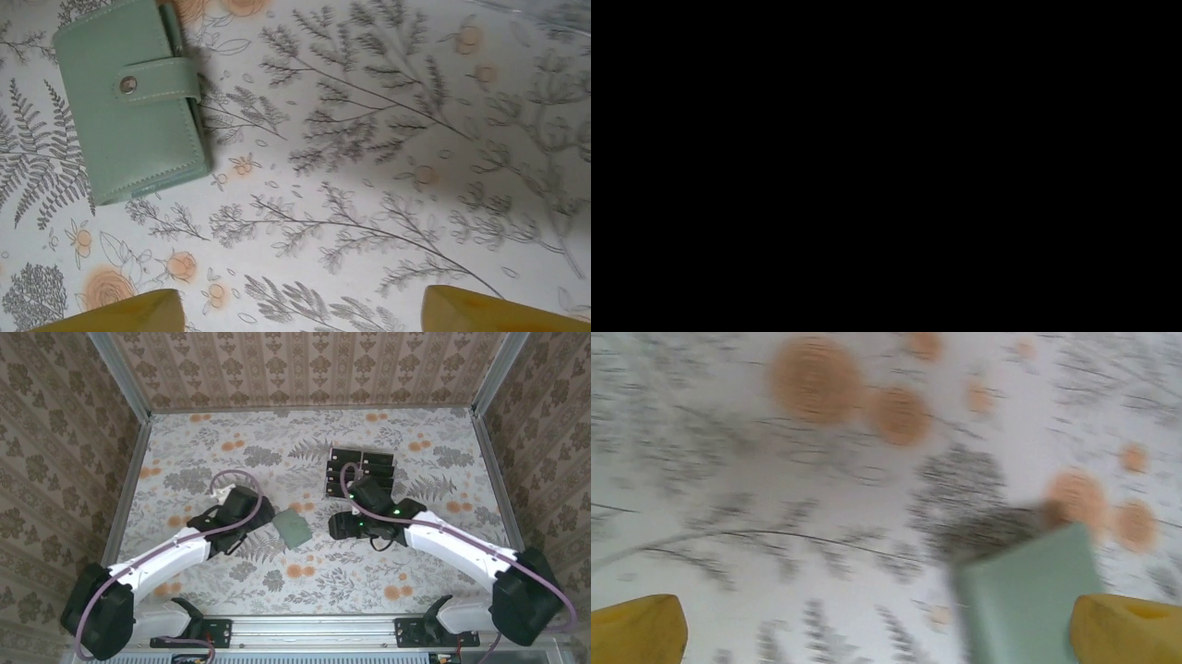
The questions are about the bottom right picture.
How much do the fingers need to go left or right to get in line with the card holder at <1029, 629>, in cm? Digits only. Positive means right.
+5.7
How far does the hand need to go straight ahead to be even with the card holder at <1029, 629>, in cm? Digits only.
5.6
